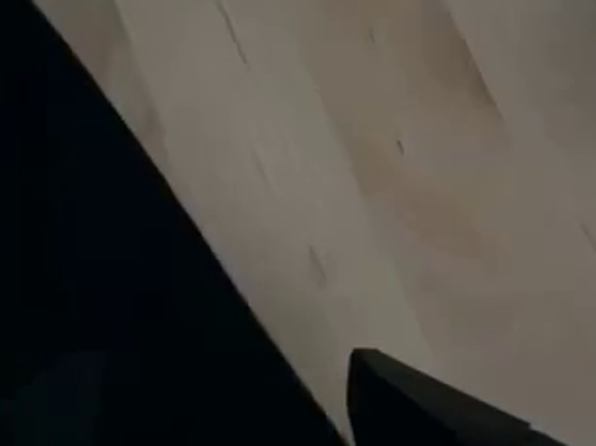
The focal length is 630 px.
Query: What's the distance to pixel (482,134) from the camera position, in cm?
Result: Maybe 18.8 cm.
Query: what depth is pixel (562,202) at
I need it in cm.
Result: Approximately 18.5 cm.
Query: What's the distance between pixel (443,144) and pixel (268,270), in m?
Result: It's about 0.061 m.
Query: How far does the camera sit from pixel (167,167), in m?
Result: Roughly 0.168 m from the viewpoint.
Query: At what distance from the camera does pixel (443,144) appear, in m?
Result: It's 0.185 m away.
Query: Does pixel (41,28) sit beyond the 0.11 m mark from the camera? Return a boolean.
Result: true
